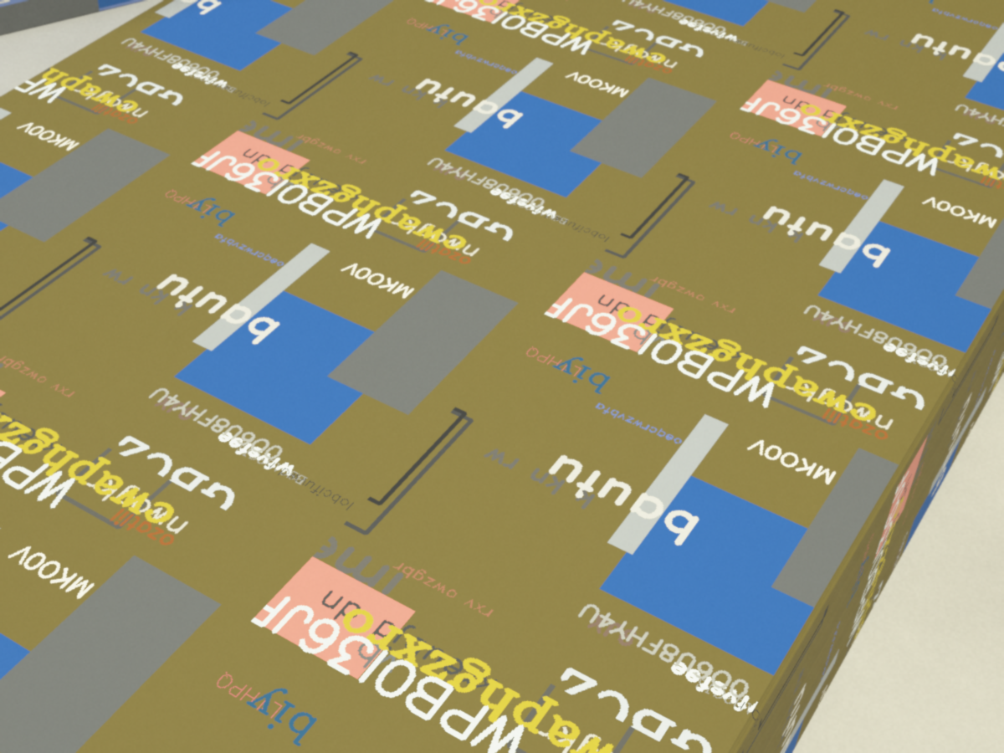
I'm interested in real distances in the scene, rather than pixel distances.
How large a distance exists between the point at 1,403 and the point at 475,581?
0.262 ft

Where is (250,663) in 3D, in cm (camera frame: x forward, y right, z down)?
(18.9, -3.3, 3.7)

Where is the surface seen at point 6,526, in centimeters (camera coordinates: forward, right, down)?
(20.5, -7.0, 2.1)

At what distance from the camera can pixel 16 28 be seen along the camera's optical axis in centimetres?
40.1

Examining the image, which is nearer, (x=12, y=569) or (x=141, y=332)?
(x=12, y=569)

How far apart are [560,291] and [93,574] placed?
0.299ft

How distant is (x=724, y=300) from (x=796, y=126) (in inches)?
2.28

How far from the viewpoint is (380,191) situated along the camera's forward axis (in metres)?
0.27

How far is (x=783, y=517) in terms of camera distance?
211 mm

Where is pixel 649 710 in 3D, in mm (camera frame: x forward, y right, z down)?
(186, 19, 43)

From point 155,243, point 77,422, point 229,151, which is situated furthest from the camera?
point 229,151

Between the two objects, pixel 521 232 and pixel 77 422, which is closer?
pixel 77 422

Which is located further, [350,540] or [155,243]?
[155,243]

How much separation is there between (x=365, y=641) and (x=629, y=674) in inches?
1.38

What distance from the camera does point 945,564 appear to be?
10.74 inches

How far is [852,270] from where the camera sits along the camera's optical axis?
254 millimetres

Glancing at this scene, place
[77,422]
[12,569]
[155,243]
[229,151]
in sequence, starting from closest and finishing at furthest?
[12,569] < [77,422] < [155,243] < [229,151]

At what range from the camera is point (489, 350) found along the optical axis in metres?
0.23

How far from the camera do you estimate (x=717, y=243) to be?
259mm

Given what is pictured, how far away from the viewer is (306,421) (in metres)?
0.22

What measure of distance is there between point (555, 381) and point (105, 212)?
89 mm

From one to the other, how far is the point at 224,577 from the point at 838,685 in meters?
0.11

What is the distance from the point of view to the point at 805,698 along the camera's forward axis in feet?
0.74
